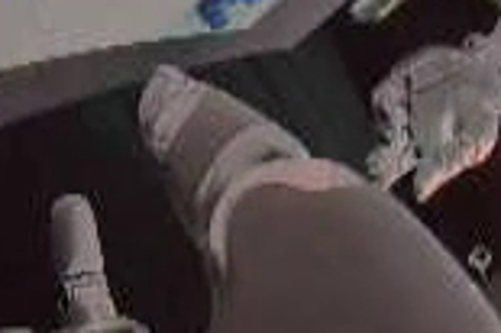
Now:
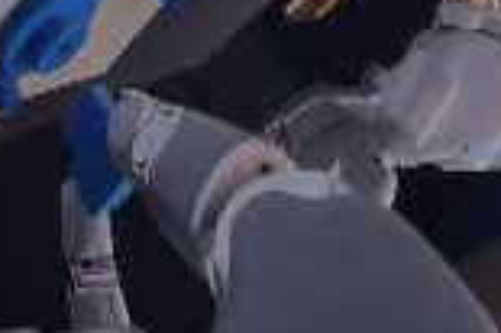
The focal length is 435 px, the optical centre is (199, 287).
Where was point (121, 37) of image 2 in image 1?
out of view
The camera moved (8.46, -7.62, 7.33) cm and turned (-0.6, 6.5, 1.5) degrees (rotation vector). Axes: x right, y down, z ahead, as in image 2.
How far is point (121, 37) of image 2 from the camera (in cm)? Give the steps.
Same point in image 1: out of view, so can't triangulate
Depth ≈ 33.1 cm
